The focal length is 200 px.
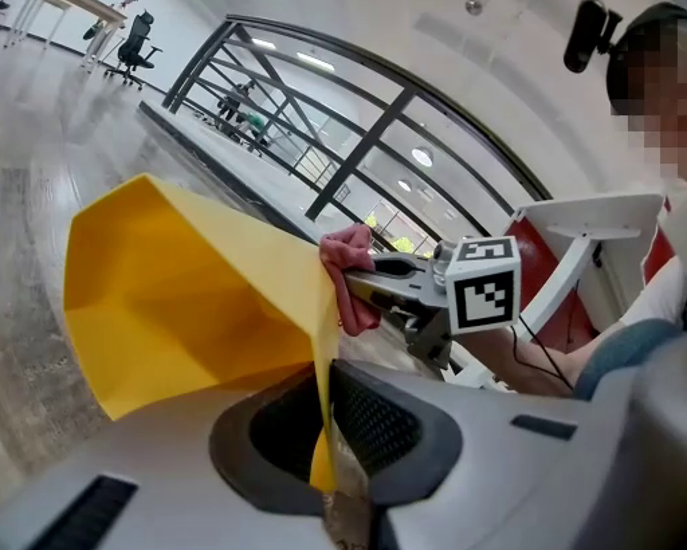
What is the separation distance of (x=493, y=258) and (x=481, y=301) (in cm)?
3.8

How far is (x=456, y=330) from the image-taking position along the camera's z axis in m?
0.177

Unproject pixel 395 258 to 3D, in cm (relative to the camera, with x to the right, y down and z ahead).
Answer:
(6.6, -2.1, 25.4)

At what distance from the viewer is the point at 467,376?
1.861 feet

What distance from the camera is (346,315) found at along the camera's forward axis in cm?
25.8

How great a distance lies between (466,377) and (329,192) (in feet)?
3.017

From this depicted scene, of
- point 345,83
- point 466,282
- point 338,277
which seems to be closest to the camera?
point 466,282

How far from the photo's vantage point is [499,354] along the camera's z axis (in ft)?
0.786

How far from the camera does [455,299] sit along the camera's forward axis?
6.55 inches

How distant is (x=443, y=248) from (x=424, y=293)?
0.055 m

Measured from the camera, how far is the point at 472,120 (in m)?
0.716

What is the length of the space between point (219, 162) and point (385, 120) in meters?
0.839

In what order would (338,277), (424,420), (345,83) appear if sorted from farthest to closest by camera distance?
(345,83), (338,277), (424,420)

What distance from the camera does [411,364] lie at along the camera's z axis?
2.269 feet

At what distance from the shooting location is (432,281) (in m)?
0.204

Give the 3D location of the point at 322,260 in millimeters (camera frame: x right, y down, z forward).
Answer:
(-23, -16, 224)

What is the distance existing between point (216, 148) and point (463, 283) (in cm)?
139.1

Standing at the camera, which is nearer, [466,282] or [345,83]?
[466,282]

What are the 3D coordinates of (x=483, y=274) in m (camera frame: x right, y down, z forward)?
(0.114, 0.001, 0.149)

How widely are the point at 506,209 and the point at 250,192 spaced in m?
1.224

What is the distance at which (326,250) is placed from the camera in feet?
0.725

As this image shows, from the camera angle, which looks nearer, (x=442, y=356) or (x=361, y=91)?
(x=442, y=356)

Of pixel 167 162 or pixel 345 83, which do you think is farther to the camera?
pixel 345 83
